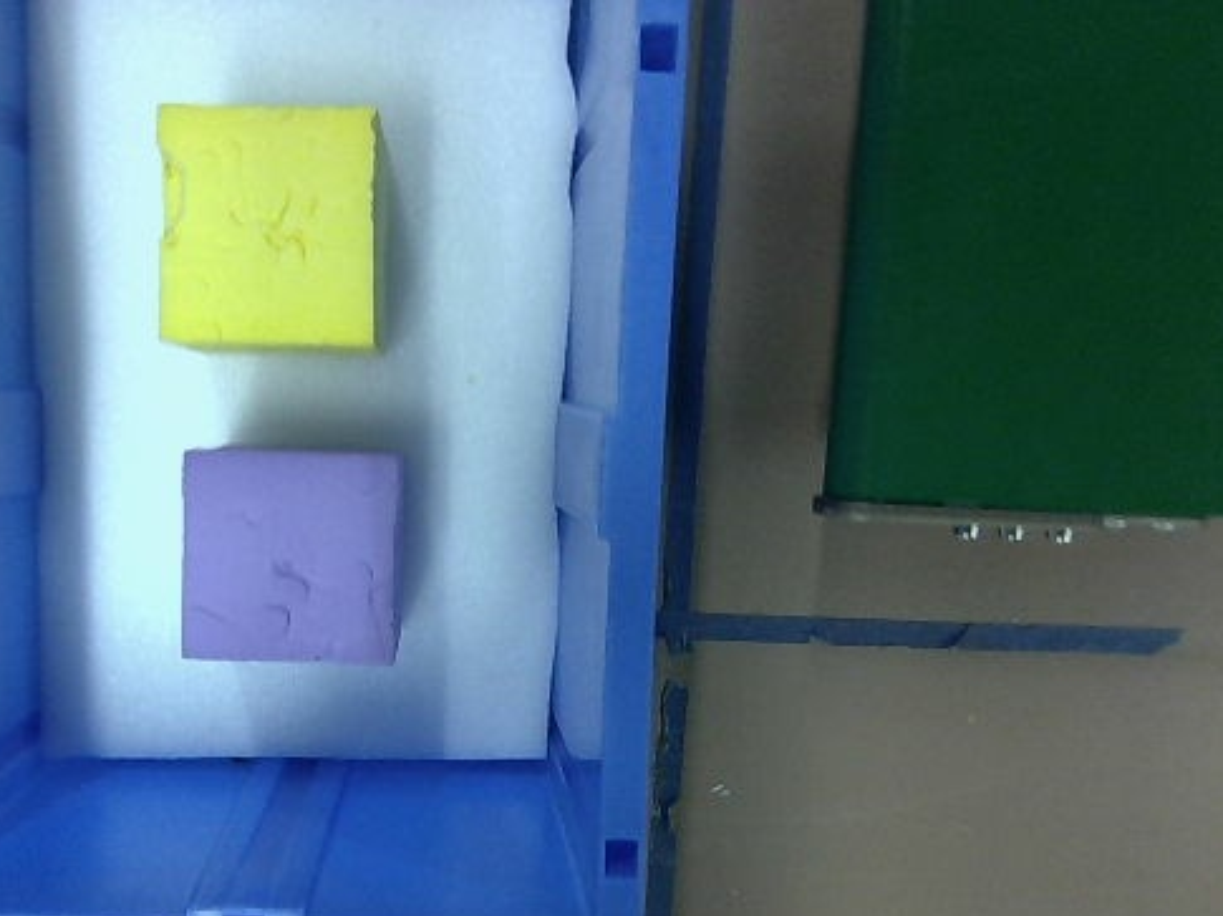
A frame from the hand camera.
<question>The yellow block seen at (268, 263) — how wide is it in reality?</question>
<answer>Approx. 5.6 cm.</answer>
